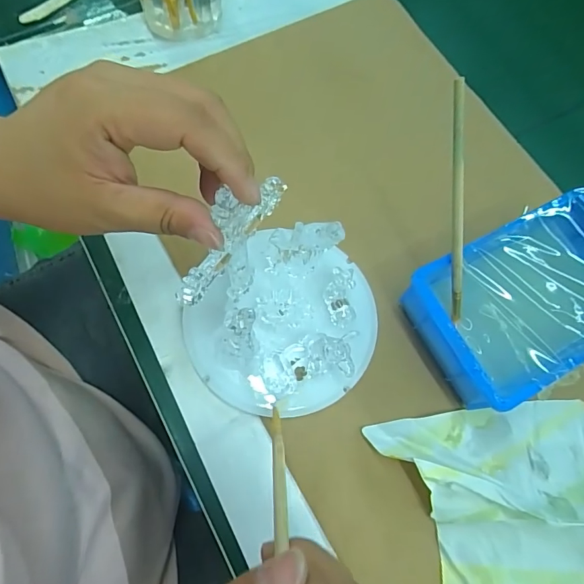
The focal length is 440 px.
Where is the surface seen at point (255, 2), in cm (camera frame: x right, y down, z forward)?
(-3.4, -27.2, 41.1)

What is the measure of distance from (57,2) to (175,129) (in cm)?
34.3

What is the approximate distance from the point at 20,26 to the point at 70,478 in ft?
1.246

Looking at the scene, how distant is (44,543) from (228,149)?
22.3cm

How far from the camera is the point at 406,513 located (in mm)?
269

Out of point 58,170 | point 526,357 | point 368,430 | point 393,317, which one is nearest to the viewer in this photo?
point 58,170

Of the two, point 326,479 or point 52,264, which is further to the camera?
point 52,264

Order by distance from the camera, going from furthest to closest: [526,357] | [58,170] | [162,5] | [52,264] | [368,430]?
[52,264] > [162,5] > [368,430] > [526,357] > [58,170]

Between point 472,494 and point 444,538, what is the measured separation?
36 mm

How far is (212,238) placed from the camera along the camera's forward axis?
0.625 ft

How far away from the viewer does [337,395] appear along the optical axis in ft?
0.946

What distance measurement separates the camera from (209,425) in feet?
0.936

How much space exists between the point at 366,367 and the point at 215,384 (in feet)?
0.336

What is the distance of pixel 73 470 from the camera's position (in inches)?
11.91

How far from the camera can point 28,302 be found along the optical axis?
1.417ft

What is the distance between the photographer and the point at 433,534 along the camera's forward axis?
0.877 feet

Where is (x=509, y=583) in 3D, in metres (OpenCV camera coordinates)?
(0.128, 0.172, 0.258)

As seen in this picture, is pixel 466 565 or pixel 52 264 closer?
pixel 466 565

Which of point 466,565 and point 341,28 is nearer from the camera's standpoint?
point 466,565

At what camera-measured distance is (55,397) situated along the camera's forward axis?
35.2 cm

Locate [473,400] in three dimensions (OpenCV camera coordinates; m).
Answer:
(0.117, 0.070, 0.283)

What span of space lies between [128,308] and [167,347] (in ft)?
0.136

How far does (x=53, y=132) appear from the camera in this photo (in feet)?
0.552
